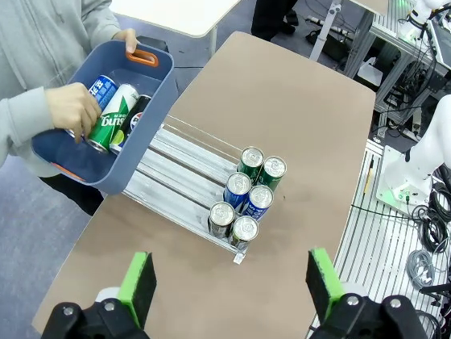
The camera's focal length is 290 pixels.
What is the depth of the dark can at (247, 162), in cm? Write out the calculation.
Actual size: about 4.7 cm
Endpoints: (240, 160), (260, 167)
Apparent size = sqrt((260 - 240)^2 + (167 - 160)^2) = 21 px
Distance from the camera = focal length * actual size / apparent size = 290 * 4.7 / 21 = 64.9 cm
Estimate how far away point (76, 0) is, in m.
0.505
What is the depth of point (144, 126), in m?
0.511
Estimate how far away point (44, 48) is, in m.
0.479
